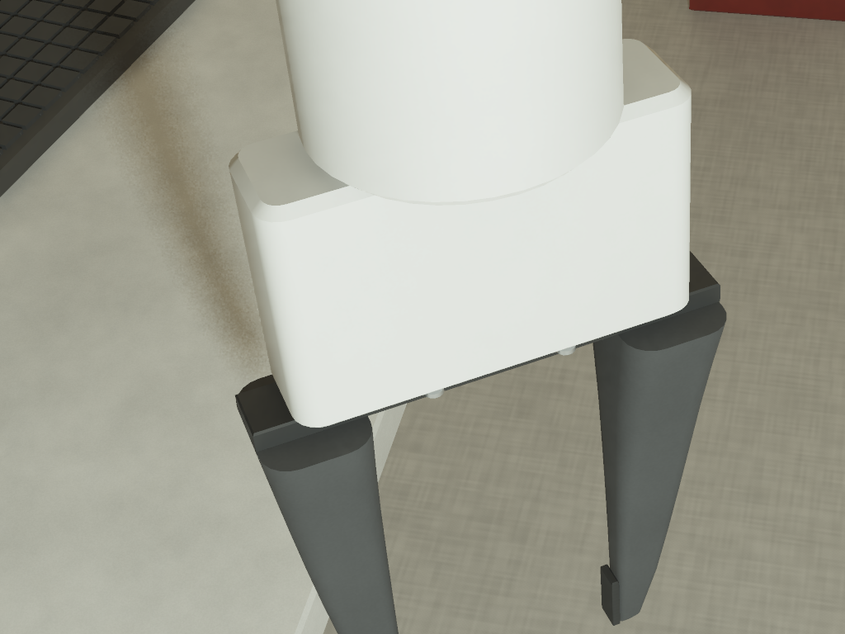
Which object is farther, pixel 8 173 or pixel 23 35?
pixel 23 35

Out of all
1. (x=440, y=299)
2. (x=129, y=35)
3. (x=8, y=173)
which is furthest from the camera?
(x=129, y=35)

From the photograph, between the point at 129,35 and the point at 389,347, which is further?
the point at 129,35

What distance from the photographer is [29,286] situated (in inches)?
32.41

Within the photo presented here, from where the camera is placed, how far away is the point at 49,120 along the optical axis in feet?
2.970

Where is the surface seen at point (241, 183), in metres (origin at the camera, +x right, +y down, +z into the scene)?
(-0.039, -0.028, 0.347)

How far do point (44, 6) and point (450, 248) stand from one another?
697 mm

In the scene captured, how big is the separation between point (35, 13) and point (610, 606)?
64.4cm

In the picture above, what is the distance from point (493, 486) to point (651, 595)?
18.9 cm

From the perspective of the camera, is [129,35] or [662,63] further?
[129,35]

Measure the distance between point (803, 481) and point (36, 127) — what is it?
860 millimetres

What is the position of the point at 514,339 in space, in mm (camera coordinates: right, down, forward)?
(21, 5, 379)

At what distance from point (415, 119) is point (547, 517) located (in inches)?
47.31

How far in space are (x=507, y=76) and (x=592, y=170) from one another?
54 millimetres

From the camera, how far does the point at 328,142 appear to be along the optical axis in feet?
1.089

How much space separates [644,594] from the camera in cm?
47.1

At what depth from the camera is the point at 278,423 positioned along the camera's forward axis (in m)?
0.379

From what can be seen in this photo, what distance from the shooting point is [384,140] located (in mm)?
321

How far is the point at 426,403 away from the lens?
1609mm

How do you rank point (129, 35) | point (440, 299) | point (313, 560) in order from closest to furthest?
point (440, 299) < point (313, 560) < point (129, 35)

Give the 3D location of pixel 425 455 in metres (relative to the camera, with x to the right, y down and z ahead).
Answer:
(0.003, 0.132, 1.558)

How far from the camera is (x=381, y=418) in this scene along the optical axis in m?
0.740

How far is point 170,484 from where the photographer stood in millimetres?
717
